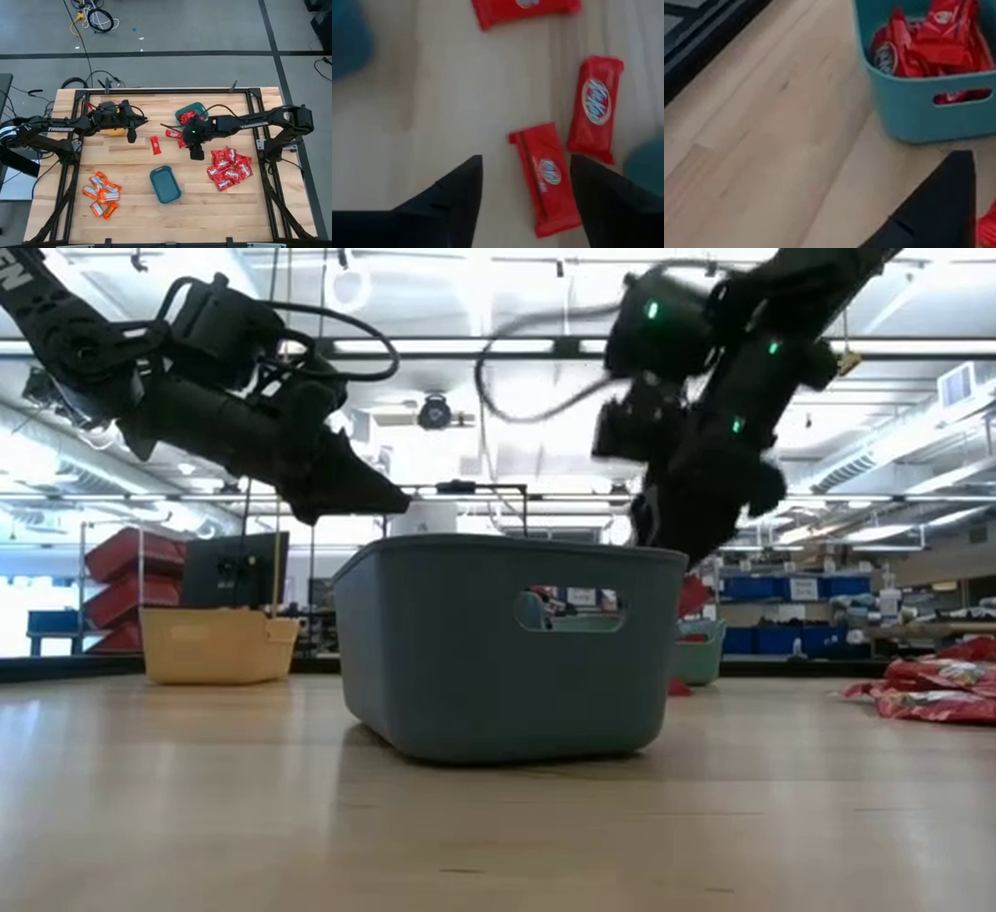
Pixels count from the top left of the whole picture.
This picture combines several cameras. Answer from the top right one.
### I want to know how far the spot at (x=717, y=129) is from the teal bin at (x=939, y=58). No need to be exact.
Measured point to point, the spot at (x=717, y=129) and the teal bin at (x=939, y=58) are 14 centimetres apart.

### In three-dimensional space, how far apart are the spot at (x=962, y=211) and the spot at (x=761, y=67)? No need to be exact.
From the spot at (x=962, y=211) to the spot at (x=761, y=67) it is 33 centimetres.

### Find the distance between the spot at (x=862, y=154) and the spot at (x=707, y=168). No need to be exact.
The direct distance between the spot at (x=862, y=154) and the spot at (x=707, y=168) works out to 9 centimetres.

### please estimate depth for the teal bin at (x=939, y=58)
No need to be exact.
In camera coordinates, the teal bin at (x=939, y=58) has a depth of 32 centimetres.

### How much is the distance from the spot at (x=770, y=7) to the spot at (x=851, y=49)? No need to be exact.
Taking depth into account, the spot at (x=770, y=7) and the spot at (x=851, y=49) are 9 centimetres apart.

